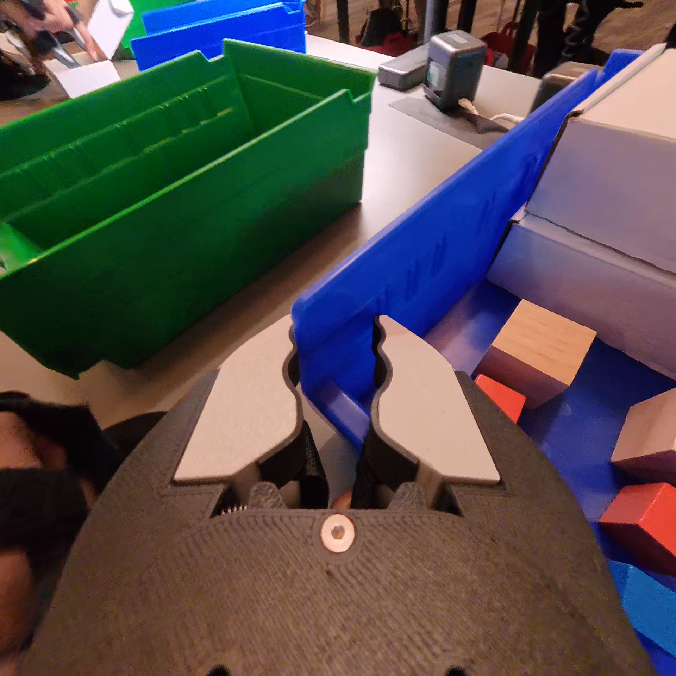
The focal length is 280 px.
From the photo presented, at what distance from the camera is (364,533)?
50mm

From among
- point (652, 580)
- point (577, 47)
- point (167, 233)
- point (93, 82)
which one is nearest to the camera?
point (652, 580)

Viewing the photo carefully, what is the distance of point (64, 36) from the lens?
58.0 centimetres

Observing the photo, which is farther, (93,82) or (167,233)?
(93,82)

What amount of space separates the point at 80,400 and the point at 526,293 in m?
0.335

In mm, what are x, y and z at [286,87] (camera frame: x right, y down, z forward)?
(-50, -244, 277)

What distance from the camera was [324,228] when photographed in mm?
281

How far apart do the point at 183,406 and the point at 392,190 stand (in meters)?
0.303

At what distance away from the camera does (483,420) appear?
0.250 ft

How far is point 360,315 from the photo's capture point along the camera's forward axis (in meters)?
0.134

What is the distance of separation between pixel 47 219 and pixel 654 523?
478mm

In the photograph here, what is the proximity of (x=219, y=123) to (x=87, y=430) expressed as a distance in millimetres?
353

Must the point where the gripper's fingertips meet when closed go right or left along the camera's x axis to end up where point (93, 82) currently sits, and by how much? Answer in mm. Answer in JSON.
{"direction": "left", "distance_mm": 491}

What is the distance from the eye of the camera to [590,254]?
0.161 meters

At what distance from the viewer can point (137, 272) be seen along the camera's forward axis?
0.560 ft

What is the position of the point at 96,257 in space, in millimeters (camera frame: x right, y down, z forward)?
(-127, -43, 150)

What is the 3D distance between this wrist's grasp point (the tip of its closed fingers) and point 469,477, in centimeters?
9.5

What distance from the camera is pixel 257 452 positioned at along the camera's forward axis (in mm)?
67

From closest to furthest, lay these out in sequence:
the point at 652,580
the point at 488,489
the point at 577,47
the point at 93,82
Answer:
the point at 488,489, the point at 652,580, the point at 93,82, the point at 577,47

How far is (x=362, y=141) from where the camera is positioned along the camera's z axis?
0.794ft

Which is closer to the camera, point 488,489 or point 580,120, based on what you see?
point 488,489

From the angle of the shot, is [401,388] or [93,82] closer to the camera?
[401,388]

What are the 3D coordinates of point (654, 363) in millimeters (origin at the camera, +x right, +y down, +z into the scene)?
(193, 15, 172)

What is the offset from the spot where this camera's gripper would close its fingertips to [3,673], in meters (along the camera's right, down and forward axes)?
(-0.064, 0.072, -0.090)

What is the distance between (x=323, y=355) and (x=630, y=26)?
3.964 meters

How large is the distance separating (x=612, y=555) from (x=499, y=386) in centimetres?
9.0

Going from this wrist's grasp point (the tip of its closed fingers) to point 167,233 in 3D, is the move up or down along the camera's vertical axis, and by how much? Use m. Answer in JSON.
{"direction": "up", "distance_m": 0.054}
